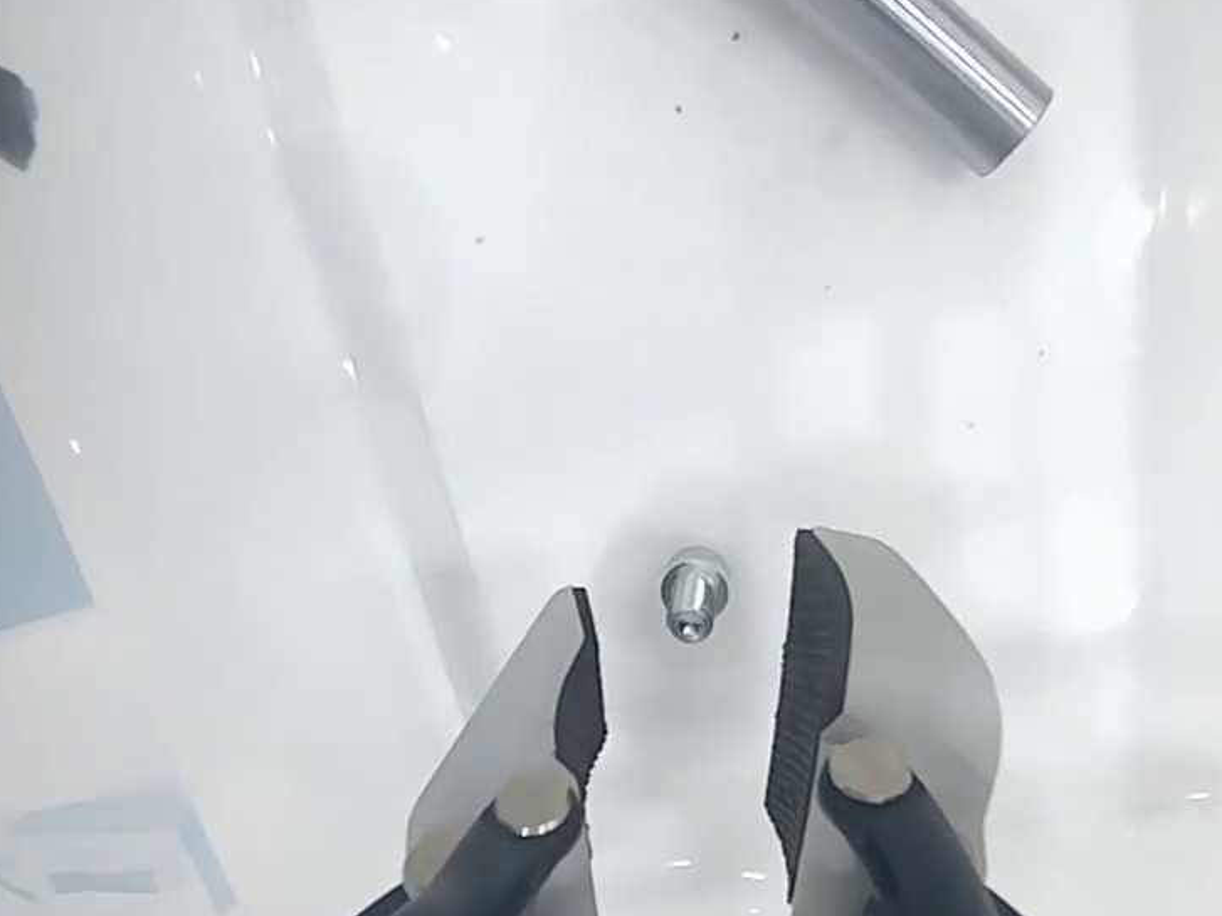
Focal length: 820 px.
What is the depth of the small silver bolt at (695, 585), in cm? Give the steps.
Physical span ≈ 1.7 cm
Edges: (672, 633), (713, 552)
Apparent span = √((713 − 672)² + (633 − 552)²) = 91 px
Depth = focal length × physical span ÷ apparent span = 820 × 1.7 ÷ 91 = 15.3 cm
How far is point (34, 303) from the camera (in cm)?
13.6
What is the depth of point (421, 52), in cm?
12.2
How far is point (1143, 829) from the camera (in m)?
0.171
